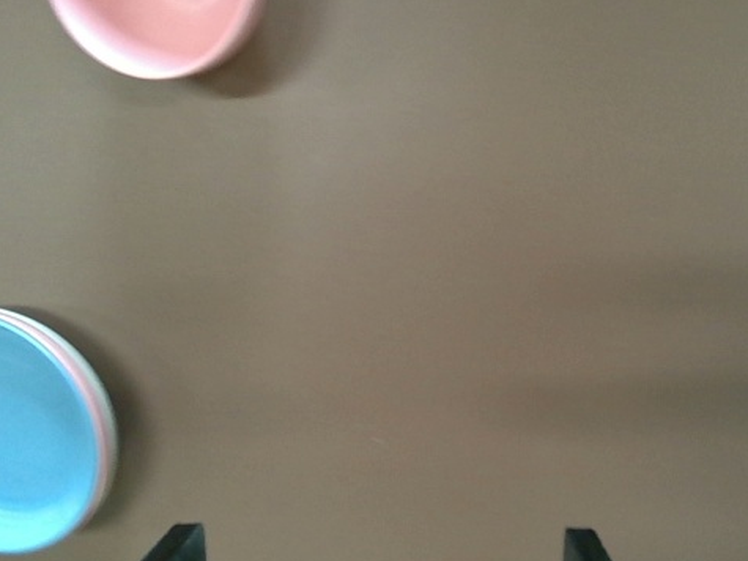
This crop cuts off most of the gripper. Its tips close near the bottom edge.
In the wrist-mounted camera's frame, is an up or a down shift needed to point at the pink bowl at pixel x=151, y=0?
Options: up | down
up

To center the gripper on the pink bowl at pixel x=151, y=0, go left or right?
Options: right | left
left

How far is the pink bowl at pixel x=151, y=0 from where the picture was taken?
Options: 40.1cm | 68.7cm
40.1cm

